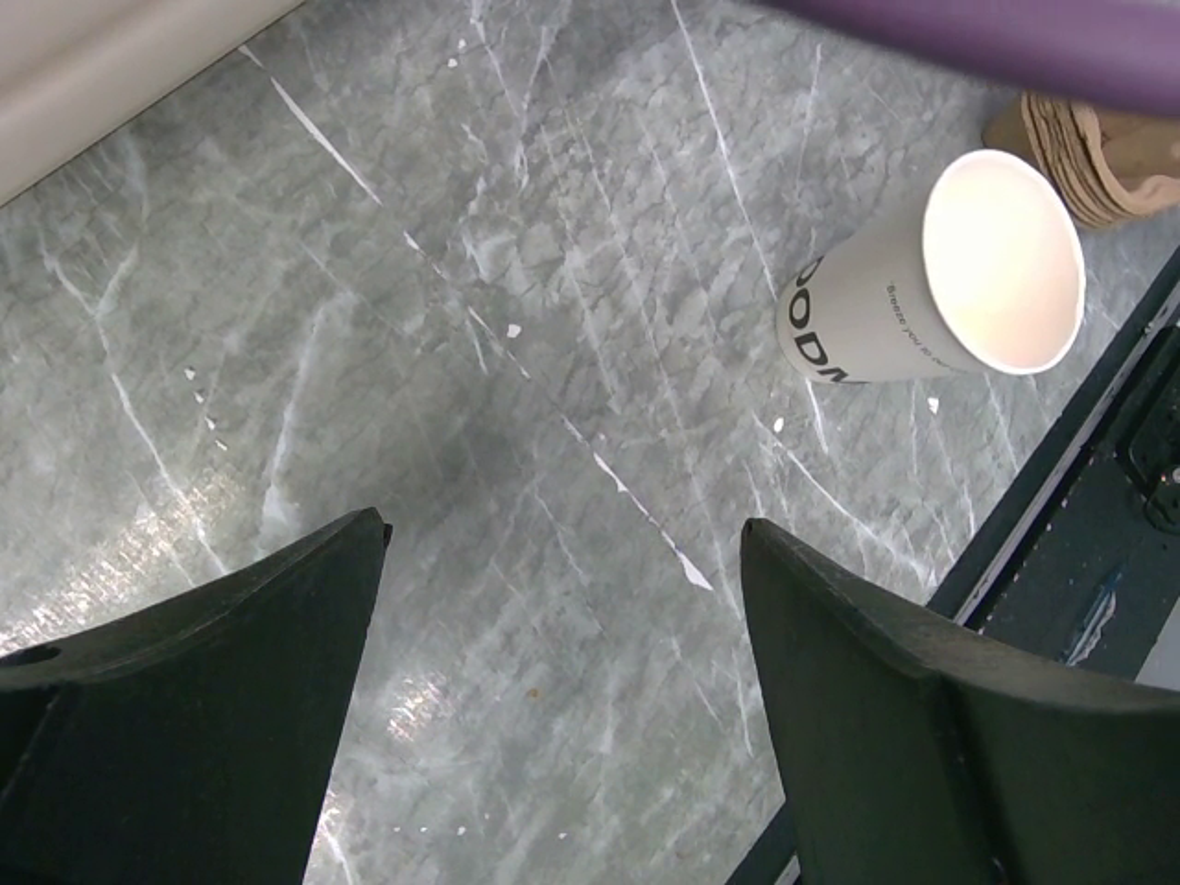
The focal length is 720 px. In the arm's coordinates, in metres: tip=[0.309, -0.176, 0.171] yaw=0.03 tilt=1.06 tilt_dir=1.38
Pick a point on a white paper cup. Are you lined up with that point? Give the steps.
White paper cup: pixel (992, 271)
Going straight down, the gripper lands at: (437, 537)
Error right in the picture ≈ 0.213 m
Error up in the picture ≈ 0.113 m
Picture right, in the arm's axes = (cos(yaw), sin(yaw)) = (cos(0.03), sin(0.03)) = (1.000, 0.030)
Picture up, in the arm's axes = (-sin(yaw), cos(yaw)) = (-0.030, 1.000)
Move = error right · picture right + error up · picture up = 0.213 · (1.000, 0.030) + 0.113 · (-0.030, 1.000) = (0.210, 0.119) m
Goal = tip + move = (0.309, -0.176) + (0.210, 0.119) = (0.519, -0.057) m
Distance to move = √(0.210² + 0.119²) = 0.241 m
Lined up (within 0.02 m)? 0.241 ≥ 0.02, so no
